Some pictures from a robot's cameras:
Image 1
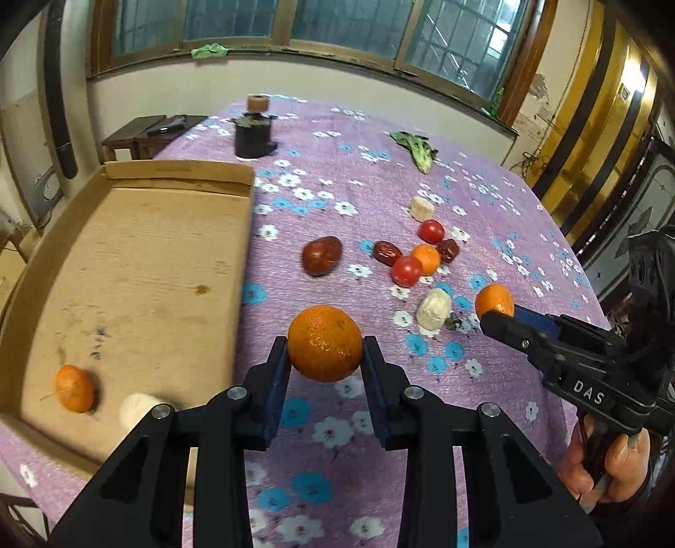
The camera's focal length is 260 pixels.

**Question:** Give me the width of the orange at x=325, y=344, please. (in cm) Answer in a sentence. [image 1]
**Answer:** Side to side, the width of the orange at x=325, y=344 is about 3.3cm.

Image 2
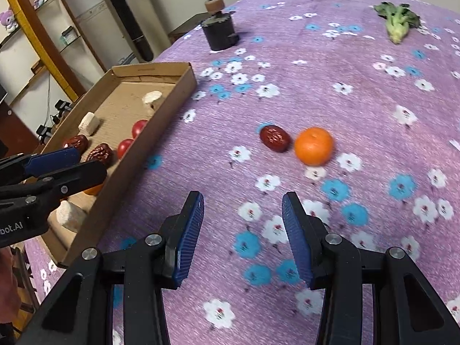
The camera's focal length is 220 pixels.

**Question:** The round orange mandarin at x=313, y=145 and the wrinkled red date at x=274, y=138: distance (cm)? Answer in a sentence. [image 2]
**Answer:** distance from the round orange mandarin at x=313, y=145 to the wrinkled red date at x=274, y=138 is roughly 3.8cm

